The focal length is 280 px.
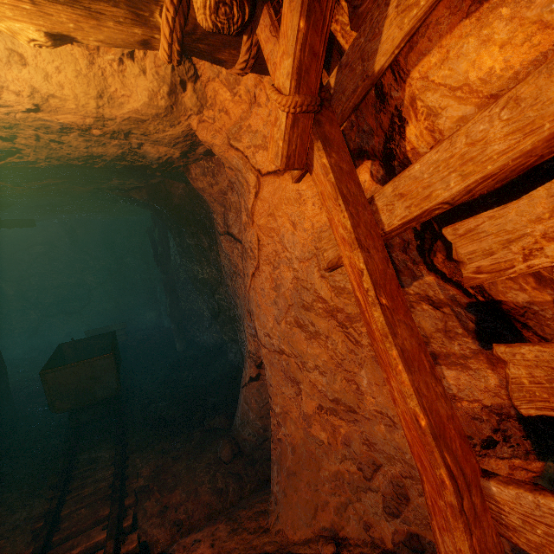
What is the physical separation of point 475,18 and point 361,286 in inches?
44.4

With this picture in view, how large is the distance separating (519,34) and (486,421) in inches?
75.7

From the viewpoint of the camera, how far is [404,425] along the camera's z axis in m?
1.27

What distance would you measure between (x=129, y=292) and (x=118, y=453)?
8.14 m

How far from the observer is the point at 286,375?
3.09 meters

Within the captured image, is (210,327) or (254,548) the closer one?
(254,548)

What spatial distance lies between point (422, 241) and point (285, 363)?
6.63ft

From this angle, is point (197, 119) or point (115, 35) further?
point (197, 119)

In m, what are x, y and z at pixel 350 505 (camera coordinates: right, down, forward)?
(0.64, 1.99, 2.41)

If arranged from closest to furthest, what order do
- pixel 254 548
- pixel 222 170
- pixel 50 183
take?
1. pixel 254 548
2. pixel 222 170
3. pixel 50 183

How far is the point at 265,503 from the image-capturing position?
3055 mm

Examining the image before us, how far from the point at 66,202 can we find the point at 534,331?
8465 mm

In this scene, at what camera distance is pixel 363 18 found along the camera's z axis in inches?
50.7

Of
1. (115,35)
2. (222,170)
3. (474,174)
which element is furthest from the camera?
(222,170)

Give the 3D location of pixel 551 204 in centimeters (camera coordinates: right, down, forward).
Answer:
(83, -22, 84)

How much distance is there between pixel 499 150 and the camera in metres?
0.91

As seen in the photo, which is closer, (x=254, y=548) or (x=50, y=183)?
(x=254, y=548)

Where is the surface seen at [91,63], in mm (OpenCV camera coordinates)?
(-1622, -1864, 2420)

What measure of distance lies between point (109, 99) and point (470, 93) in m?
2.96

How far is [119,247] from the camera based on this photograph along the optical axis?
11062 millimetres

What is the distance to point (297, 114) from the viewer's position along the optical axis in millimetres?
1351

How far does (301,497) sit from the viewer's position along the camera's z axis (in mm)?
2602

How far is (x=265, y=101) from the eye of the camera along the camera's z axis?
8.41 feet
